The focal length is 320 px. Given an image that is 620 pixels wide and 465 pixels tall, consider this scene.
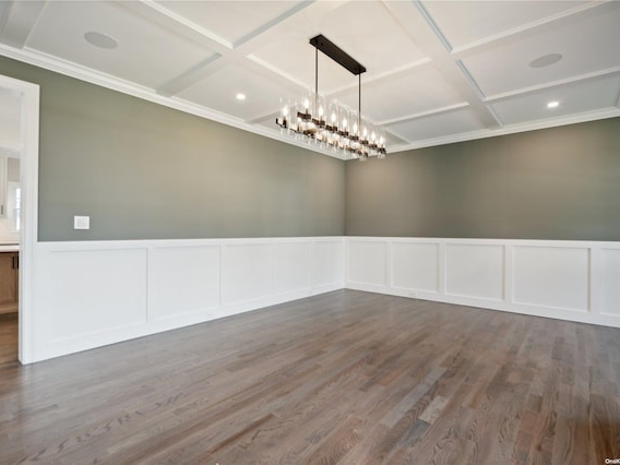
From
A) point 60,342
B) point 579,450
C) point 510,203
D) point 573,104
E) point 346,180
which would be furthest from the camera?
point 346,180

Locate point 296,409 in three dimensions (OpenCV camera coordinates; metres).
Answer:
(-0.10, 1.25, 2.25)

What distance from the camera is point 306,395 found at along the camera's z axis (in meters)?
2.44

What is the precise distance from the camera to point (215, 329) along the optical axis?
3980 mm

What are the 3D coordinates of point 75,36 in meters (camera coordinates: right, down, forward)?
(-2.02, -1.68, 2.64)

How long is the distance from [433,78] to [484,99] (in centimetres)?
97

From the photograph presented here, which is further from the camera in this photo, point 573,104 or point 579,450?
point 573,104

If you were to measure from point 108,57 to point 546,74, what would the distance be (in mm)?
4411

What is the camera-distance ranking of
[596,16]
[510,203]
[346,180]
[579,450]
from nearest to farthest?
[579,450] → [596,16] → [510,203] → [346,180]

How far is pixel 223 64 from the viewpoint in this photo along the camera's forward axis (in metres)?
3.13

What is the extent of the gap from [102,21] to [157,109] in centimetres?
142

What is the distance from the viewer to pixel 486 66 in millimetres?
3249

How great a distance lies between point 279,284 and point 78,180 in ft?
10.7

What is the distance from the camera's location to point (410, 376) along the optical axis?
2.83 meters

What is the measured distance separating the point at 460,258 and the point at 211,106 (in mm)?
4656

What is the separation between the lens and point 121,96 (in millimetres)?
3529

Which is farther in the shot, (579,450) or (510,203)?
(510,203)

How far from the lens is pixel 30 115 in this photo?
288 cm

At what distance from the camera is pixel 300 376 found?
2767mm

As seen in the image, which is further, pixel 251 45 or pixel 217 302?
pixel 217 302

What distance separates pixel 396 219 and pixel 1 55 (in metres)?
5.86

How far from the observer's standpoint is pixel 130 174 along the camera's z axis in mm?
3612

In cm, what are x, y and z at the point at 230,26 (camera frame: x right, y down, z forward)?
(-65, -169, 258)
